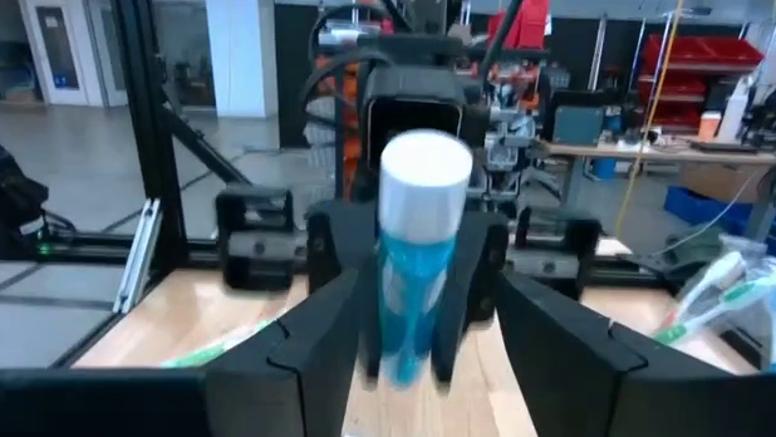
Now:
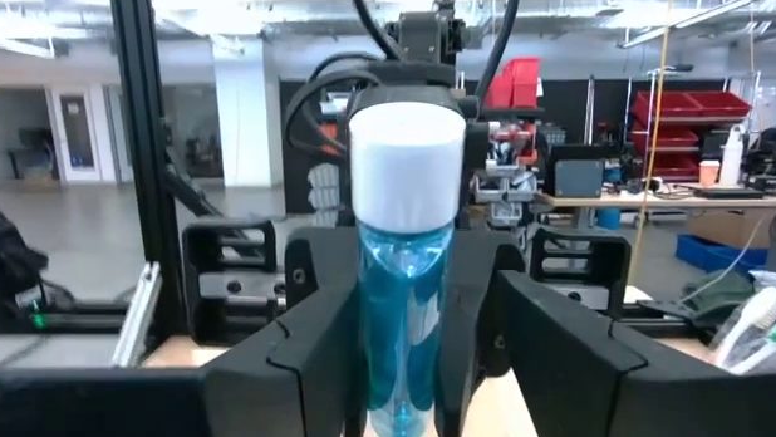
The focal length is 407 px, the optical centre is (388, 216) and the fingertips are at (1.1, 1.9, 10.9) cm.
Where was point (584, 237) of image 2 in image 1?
[565, 219]
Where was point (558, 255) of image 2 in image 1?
[541, 229]
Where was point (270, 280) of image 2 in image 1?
[291, 242]
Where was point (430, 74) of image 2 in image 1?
[437, 47]
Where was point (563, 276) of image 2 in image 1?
[543, 247]
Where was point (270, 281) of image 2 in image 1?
[291, 243]
